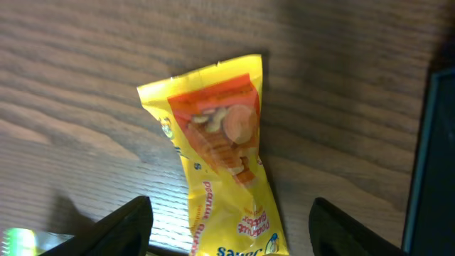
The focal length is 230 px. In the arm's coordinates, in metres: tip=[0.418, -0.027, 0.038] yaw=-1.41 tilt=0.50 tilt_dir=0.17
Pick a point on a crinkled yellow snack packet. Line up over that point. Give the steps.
Crinkled yellow snack packet: at (202, 103)
Spot straight below the gripper: (227, 196)
Gap right in the picture ≈ -0.013 m
Gap up in the picture ≈ 0.047 m
Picture right, in the arm's axes = (cos(yaw), sin(yaw)) = (cos(-1.41), sin(-1.41)) = (0.160, -0.987)
Picture up, in the arm's axes = (-sin(yaw), cos(yaw)) = (0.987, 0.160)
Move = gap right * picture right + gap up * picture up = -0.013 * (0.160, -0.987) + 0.047 * (0.987, 0.160) = (0.044, 0.020) m
Goal = tip + move = (0.418, -0.027) + (0.044, 0.020) = (0.462, -0.007) m
Length of the move = sqrt(0.044^2 + 0.020^2) = 0.048 m
Already lined up (within 0.02 m)? 0.048 >= 0.02, so no
